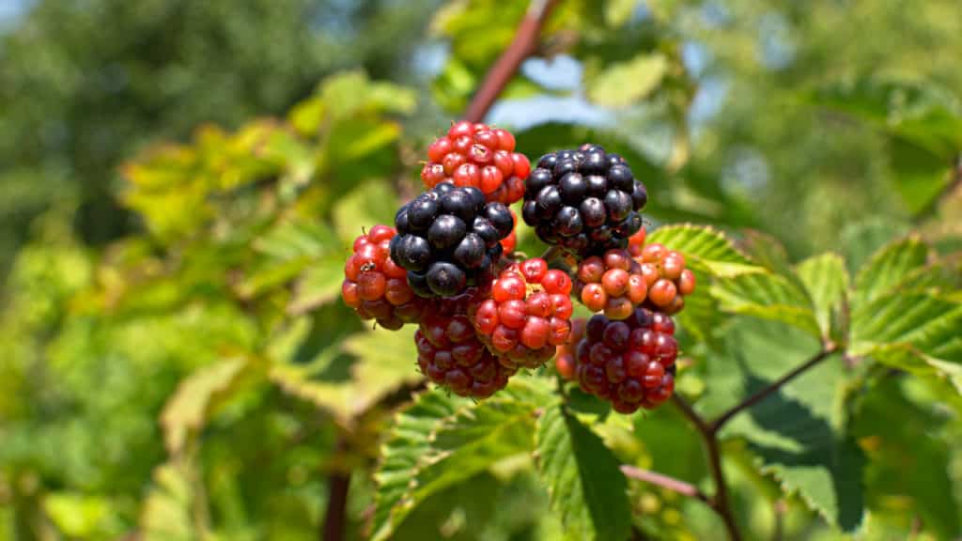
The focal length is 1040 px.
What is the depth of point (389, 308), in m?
0.153
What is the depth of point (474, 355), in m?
0.151
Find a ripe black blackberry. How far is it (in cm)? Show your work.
Location: (584, 200)
Endpoints: (524, 192), (643, 208)
Size in the image = √((643 - 524)² + (208 - 192)²) = 120 px
Actual size ≈ 1.8 cm
Depth = focal length · actual size / size in the image = 1040 · 1.8 / 120 = 15.6 cm
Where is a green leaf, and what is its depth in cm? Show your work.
Location: (791, 416)
Endpoints: (735, 323), (856, 526)
Size in the image = √((856 - 735)² + (526 - 323)²) = 236 px
Actual size ≈ 4.7 cm
Depth = focal length · actual size / size in the image = 1040 · 4.7 / 236 = 20.7 cm
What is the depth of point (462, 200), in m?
0.149
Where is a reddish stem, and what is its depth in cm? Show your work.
Location: (664, 482)
Endpoints: (622, 468), (707, 497)
Size in the image = √((707 - 622)² + (497 - 468)²) = 90 px
Actual size ≈ 1.7 cm
Depth = focal length · actual size / size in the image = 1040 · 1.7 / 90 = 19.6 cm
